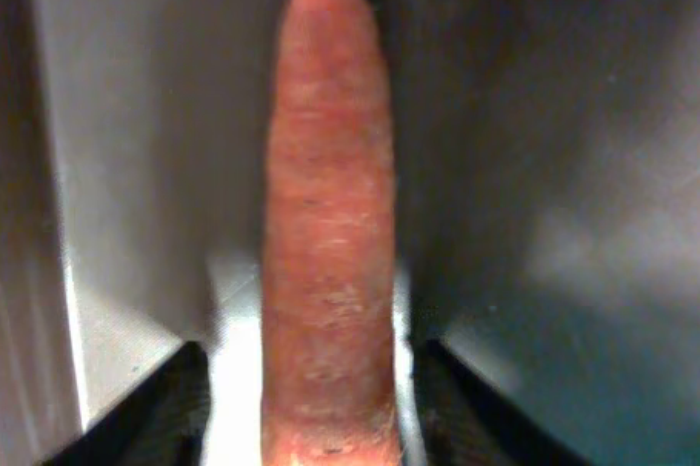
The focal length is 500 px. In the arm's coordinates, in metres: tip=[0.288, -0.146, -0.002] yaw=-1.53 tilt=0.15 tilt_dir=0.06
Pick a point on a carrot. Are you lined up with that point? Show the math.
Carrot: pixel (328, 260)
Where the gripper would land: (301, 366)
Offset right in the picture ~ 0.004 m
Offset up in the picture ~ 0.029 m
Picture right, in the arm's axes = (cos(yaw), sin(yaw)) = (cos(-1.53), sin(-1.53)) = (0.041, -0.999)
Picture up, in the arm's axes = (-sin(yaw), cos(yaw)) = (0.999, 0.041)
Move = offset right * picture right + offset up * picture up = 0.004 * (0.041, -0.999) + 0.029 * (0.999, 0.041) = (0.029, -0.003) m
Target = tip + move = (0.288, -0.146) + (0.029, -0.003) = (0.317, -0.149) m
Distance to move = sqrt(0.029**2 + (-0.003)**2) = 0.029 m
Lined up (within 0.02 m)? 0.029 >= 0.02, so no
